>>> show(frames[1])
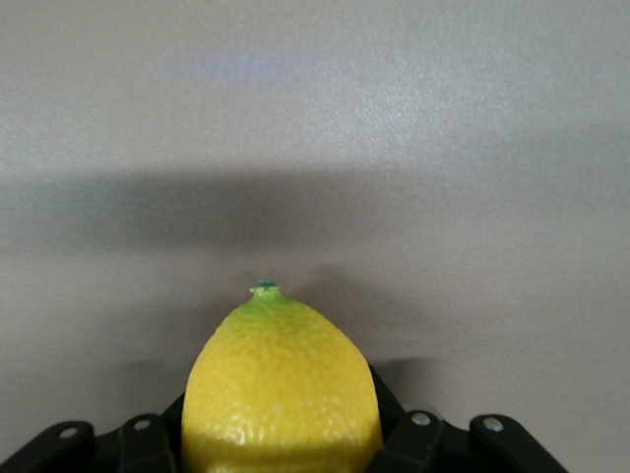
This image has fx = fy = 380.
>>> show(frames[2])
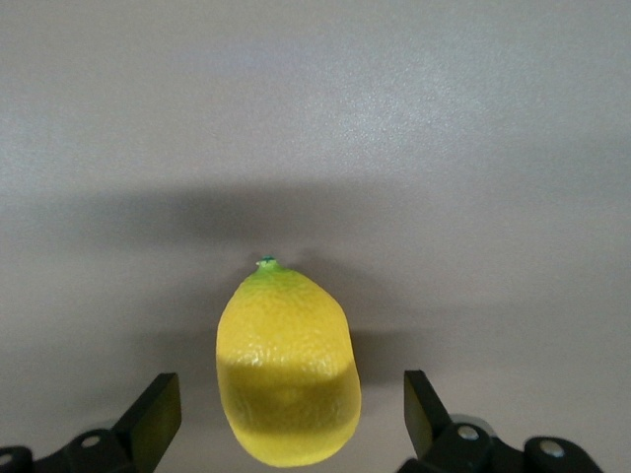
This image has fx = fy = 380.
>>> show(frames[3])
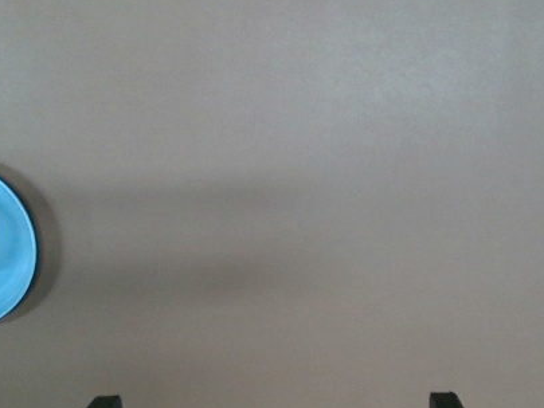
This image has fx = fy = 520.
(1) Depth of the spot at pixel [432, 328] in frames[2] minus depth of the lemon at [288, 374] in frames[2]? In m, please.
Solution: 0.057
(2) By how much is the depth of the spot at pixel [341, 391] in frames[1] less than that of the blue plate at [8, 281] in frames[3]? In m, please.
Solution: 0.510
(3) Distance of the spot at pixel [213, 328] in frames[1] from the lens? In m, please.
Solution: 0.150
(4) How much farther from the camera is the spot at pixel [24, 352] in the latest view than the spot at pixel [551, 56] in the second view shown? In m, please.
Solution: 0.471
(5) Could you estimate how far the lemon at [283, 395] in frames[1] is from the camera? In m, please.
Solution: 0.097
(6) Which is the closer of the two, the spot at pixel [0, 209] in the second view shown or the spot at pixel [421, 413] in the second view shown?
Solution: spot at pixel [421, 413] in the second view shown
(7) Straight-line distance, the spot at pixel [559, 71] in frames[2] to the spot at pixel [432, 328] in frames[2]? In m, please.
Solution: 0.135
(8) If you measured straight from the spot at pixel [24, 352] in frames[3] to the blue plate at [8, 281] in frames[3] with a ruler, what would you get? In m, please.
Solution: 0.095
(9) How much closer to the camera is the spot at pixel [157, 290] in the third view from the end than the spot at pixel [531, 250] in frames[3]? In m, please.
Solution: 0.435
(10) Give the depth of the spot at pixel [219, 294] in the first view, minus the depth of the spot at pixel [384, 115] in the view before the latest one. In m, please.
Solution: -0.030
